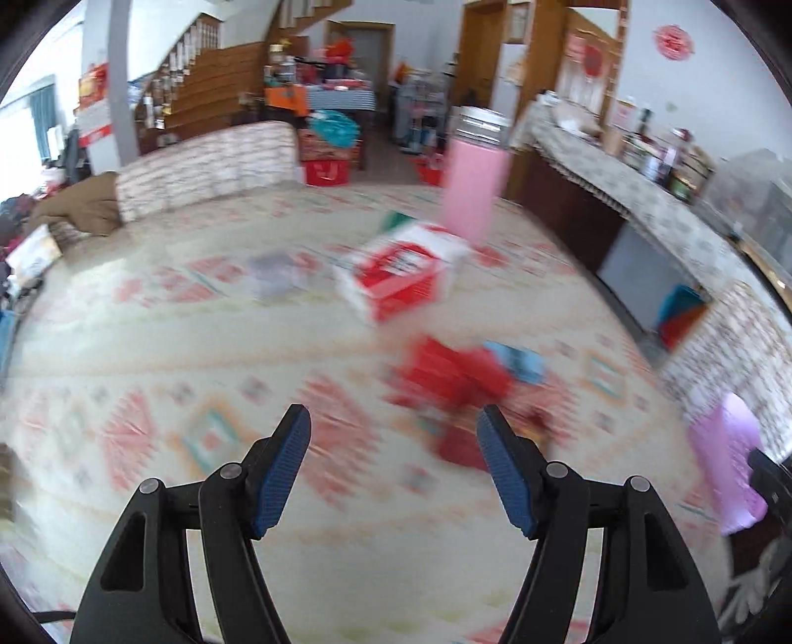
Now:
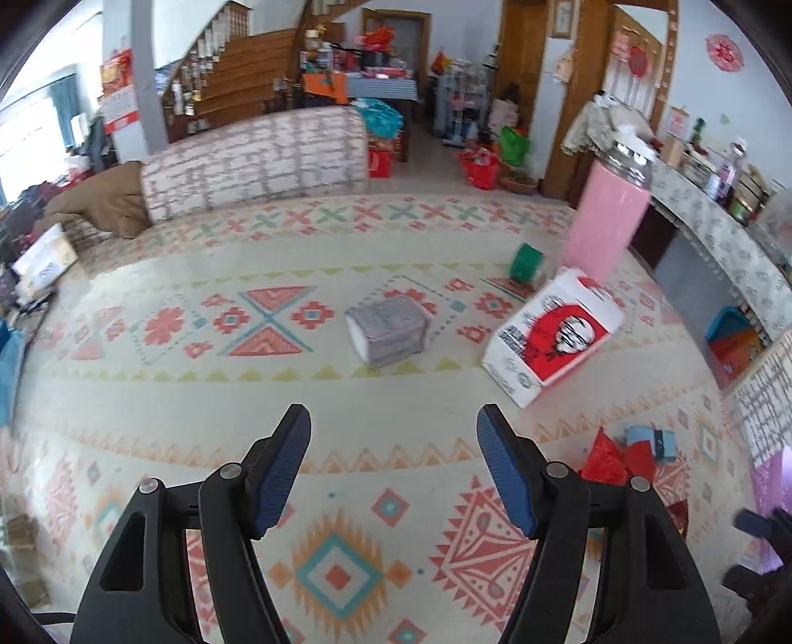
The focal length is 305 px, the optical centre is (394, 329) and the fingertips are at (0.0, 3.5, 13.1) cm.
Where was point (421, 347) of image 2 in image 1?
[296, 287]
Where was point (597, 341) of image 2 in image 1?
[433, 268]
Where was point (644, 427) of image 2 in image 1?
[495, 343]
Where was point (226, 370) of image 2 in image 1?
[167, 311]
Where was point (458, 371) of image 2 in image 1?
[322, 302]
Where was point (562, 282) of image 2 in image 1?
[407, 230]
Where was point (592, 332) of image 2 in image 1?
[426, 261]
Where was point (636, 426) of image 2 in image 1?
[486, 343]
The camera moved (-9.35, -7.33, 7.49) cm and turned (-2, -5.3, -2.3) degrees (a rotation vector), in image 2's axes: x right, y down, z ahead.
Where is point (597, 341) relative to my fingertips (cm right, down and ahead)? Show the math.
Match in image 1: (433, 268)
Lens distortion: too large to triangulate
Estimated depth ~ 18.8 cm
Right of the camera ~ 14.8 cm
Down from the camera ~ 0.8 cm
Offset = (right, down, depth) - fingertips = (14.8, 0.8, 18.8) - (0.0, 3.5, 13.1) = (14.8, -2.7, 5.7) cm
Would closing now pinch that exact spot? no
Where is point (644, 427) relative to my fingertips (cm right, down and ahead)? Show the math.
Match in image 1: (495, 343)
Lens distortion: too large to triangulate
Estimated depth ~ 17.8 cm
Right of the camera ~ 20.6 cm
Down from the camera ~ 8.1 cm
Offset = (right, down, depth) - fingertips = (20.6, 8.1, 17.8) - (0.0, 3.5, 13.1) = (20.6, 4.6, 4.7) cm
Would closing now pinch that exact spot? no
